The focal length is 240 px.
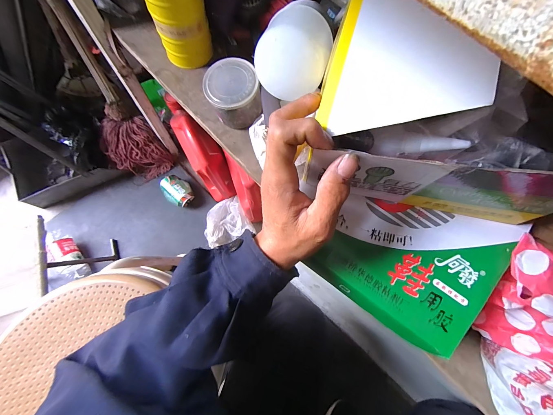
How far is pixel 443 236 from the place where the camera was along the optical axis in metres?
0.271

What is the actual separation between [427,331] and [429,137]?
0.206 m

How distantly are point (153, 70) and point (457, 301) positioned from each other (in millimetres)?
551

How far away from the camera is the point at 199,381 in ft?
0.898

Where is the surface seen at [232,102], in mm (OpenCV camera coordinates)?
(-63, -149, 345)

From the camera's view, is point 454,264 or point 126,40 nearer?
point 454,264

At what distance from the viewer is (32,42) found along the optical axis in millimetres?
654

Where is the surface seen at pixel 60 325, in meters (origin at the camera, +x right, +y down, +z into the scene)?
(-0.266, 0.145, 0.297)

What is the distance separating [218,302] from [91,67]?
27.90 inches

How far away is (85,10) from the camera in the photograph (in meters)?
0.389

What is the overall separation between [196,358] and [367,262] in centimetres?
19.9

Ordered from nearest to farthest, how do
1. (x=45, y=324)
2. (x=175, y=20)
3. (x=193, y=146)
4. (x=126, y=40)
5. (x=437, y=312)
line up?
(x=437, y=312) → (x=45, y=324) → (x=175, y=20) → (x=126, y=40) → (x=193, y=146)

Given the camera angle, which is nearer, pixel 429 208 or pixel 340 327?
pixel 429 208

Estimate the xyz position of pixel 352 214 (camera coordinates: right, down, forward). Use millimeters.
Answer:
(89, 8, 281)

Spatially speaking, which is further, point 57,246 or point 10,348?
point 57,246

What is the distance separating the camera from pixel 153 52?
42.0 cm

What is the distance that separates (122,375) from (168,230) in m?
0.561

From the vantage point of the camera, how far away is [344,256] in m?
0.274

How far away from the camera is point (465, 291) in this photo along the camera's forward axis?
0.857 ft

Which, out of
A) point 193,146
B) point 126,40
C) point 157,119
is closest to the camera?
point 126,40

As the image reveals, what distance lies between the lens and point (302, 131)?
167 millimetres

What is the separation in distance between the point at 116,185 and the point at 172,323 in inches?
26.69

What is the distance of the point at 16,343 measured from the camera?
286 mm
